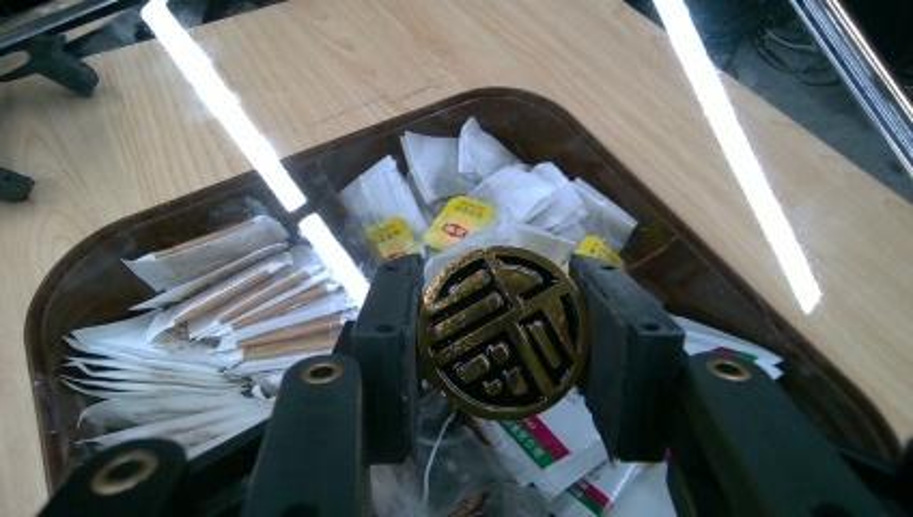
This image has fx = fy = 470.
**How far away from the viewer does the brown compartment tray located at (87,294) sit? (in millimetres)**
~191mm

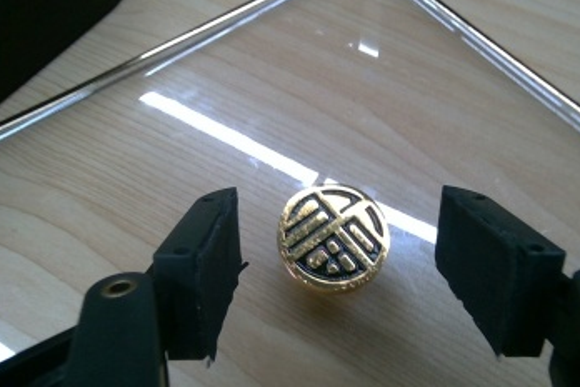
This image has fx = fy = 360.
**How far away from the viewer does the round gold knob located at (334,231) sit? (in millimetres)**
~110mm

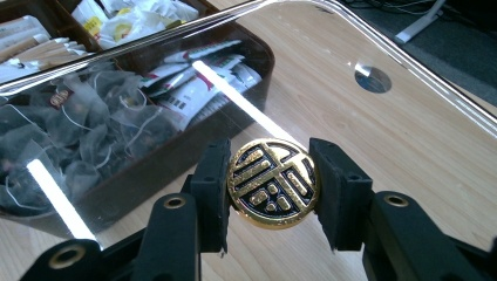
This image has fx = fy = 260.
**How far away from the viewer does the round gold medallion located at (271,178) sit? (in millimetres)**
~87mm

